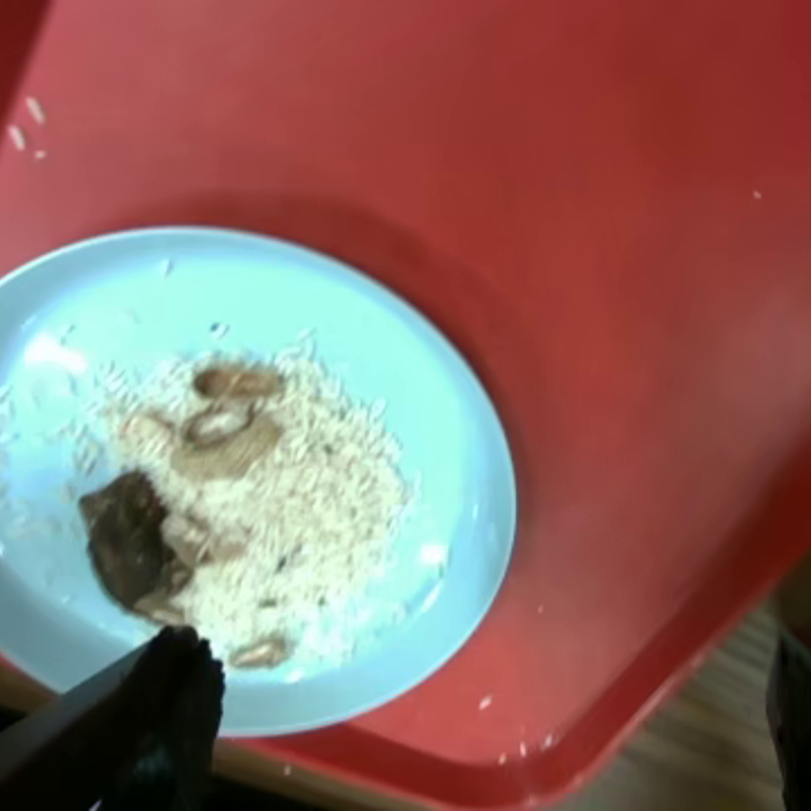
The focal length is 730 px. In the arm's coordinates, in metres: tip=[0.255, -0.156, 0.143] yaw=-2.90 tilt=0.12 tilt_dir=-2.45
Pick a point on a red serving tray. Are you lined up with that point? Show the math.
Red serving tray: pixel (722, 260)
Where the gripper would land: (440, 338)
Offset right in the picture ≈ 0.090 m
Offset up in the picture ≈ 0.022 m
Picture right, in the arm's axes = (cos(yaw), sin(yaw)) = (cos(-2.90), sin(-2.90)) = (-0.971, -0.239)
Picture up, in the arm's axes = (-sin(yaw), cos(yaw)) = (0.239, -0.971)
Move = offset right × picture right + offset up × picture up = 0.090 × (-0.971, -0.239) + 0.022 × (0.239, -0.971) = (-0.082, -0.043) m
New position = tip + move = (0.255, -0.156) + (-0.082, -0.043) = (0.173, -0.199) m
Distance to move = √((-0.082)² + (-0.043)²) = 0.093 m
Lined up (within 0.02 m)? 0.093 ≥ 0.02, so no
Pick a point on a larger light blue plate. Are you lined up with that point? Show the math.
Larger light blue plate: pixel (140, 296)
Where the gripper would land: (440, 338)
Offset right in the picture ≈ -0.087 m
Offset up in the picture ≈ 0.014 m
Picture right, in the arm's axes = (cos(yaw), sin(yaw)) = (cos(-2.90), sin(-2.90)) = (-0.971, -0.239)
Picture up, in the arm's axes = (-sin(yaw), cos(yaw)) = (0.239, -0.971)
Move = offset right × picture right + offset up × picture up = -0.087 × (-0.971, -0.239) + 0.014 × (0.239, -0.971) = (0.088, 0.007) m
New position = tip + move = (0.255, -0.156) + (0.088, 0.007) = (0.343, -0.149) m
Distance to move = √(0.088² + 0.007²) = 0.088 m
Lined up (within 0.02 m)? 0.088 ≥ 0.02, so no
